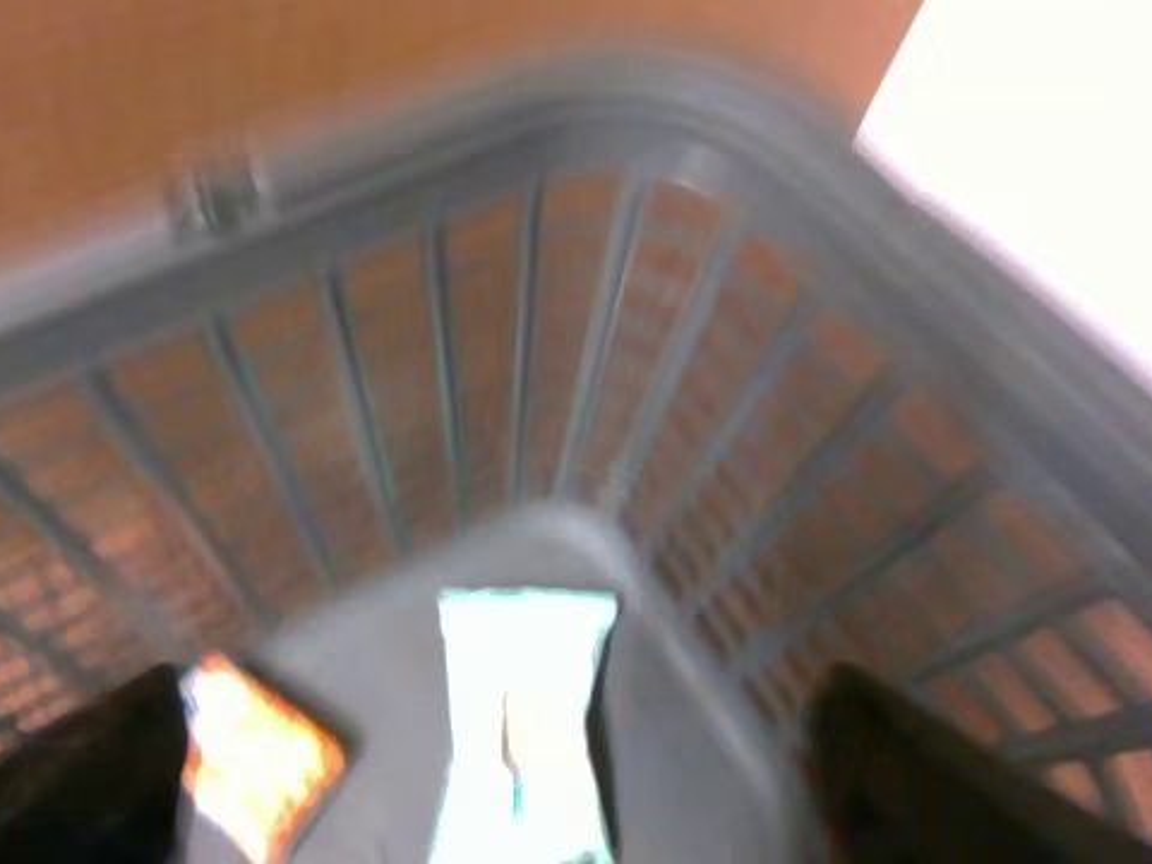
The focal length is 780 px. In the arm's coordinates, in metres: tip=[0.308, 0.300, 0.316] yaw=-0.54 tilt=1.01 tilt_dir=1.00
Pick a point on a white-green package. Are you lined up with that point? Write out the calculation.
White-green package: pixel (524, 634)
Where the gripper would land if it went straight down: (455, 853)
Offset right in the picture ≈ 0.031 m
Offset up in the picture ≈ 0.099 m
Picture right, in the arm's axes = (cos(yaw), sin(yaw)) = (cos(-0.54), sin(-0.54)) = (0.858, -0.514)
Picture up, in the arm's axes = (-sin(yaw), cos(yaw)) = (0.514, 0.858)
Move = offset right × picture right + offset up × picture up = 0.031 × (0.858, -0.514) + 0.099 × (0.514, 0.858) = (0.077, 0.069) m
Target = tip + move = (0.308, 0.300) + (0.077, 0.069) = (0.385, 0.369) m
Length of the move = √(0.077² + 0.069²) = 0.103 m
Lined up (within 0.02 m)? 0.103 ≥ 0.02, so no
